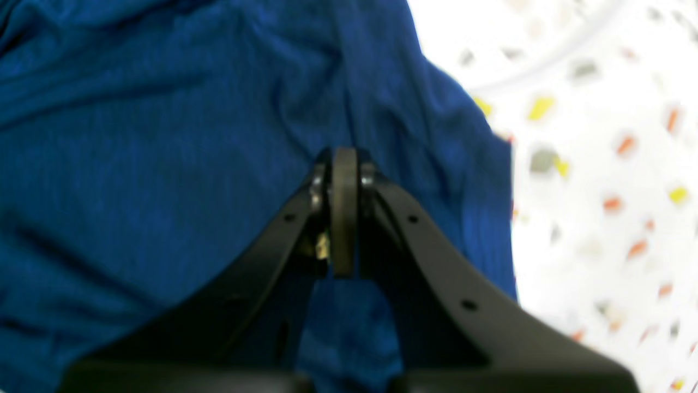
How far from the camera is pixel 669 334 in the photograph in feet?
0.47

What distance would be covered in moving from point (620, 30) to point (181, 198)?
21.6cm

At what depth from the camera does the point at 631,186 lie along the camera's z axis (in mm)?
133

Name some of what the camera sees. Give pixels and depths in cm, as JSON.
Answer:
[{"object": "t-shirt", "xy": [136, 164], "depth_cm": 15.4}, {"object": "table", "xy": [600, 164], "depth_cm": 13.3}]

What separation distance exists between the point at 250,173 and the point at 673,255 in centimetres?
20.4

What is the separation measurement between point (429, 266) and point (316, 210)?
3.9cm

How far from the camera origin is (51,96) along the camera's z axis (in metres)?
0.15

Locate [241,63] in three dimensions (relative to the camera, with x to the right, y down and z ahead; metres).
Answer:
(-0.051, -0.063, 0.141)

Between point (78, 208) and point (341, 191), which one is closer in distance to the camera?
point (341, 191)

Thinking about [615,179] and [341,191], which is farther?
[615,179]

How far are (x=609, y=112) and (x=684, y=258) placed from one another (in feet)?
0.26

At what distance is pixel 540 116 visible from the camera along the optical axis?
13.2cm

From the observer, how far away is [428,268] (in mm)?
66

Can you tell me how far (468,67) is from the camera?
5.21 inches

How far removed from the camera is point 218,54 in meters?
0.14

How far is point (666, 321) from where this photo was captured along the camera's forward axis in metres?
0.14

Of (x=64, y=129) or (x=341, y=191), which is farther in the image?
(x=64, y=129)

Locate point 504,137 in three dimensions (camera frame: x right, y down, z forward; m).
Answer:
(0.070, -0.027, 0.135)
